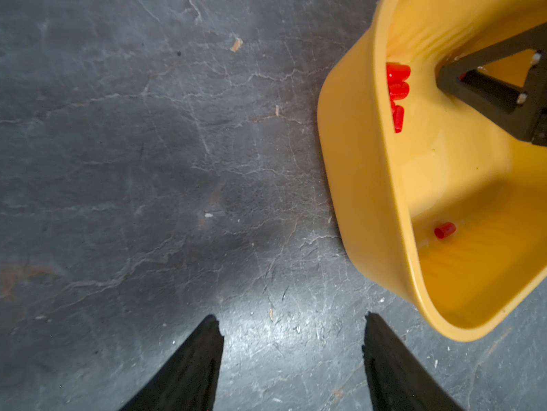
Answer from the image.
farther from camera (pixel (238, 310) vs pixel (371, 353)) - pixel (238, 310)
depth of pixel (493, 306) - 119 mm
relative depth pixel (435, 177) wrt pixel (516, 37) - 54 mm
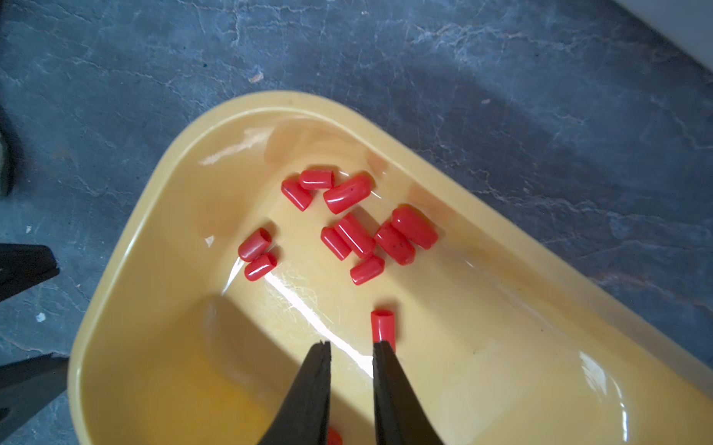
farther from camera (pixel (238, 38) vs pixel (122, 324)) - pixel (238, 38)
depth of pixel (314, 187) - 136 mm
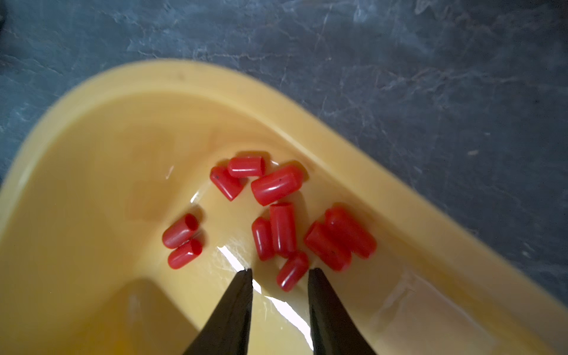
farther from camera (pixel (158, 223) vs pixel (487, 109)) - pixel (158, 223)
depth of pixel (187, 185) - 105 mm
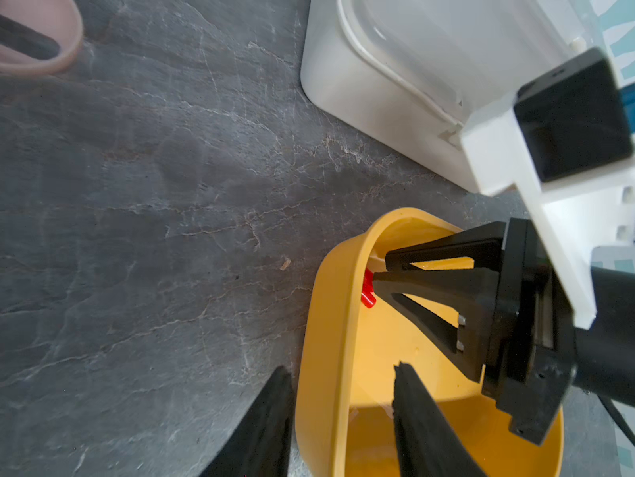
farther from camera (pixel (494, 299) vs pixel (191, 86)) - pixel (191, 86)
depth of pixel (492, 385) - 133 mm
